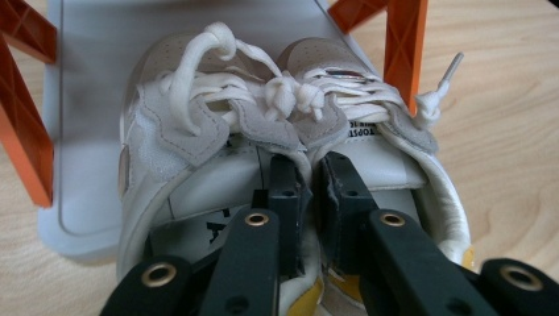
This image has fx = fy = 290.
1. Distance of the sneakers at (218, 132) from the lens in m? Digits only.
0.090
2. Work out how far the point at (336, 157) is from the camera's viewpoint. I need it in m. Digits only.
0.098
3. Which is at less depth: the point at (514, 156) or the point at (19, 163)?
point at (19, 163)
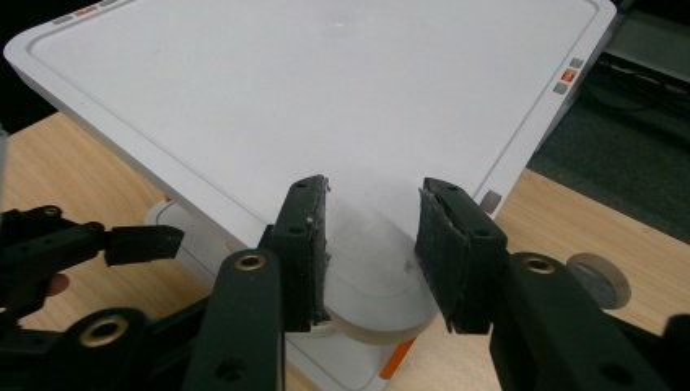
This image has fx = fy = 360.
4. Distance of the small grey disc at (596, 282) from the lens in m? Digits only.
0.291
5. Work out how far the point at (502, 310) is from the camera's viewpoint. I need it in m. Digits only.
0.067
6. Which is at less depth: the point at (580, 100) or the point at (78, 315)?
point at (78, 315)
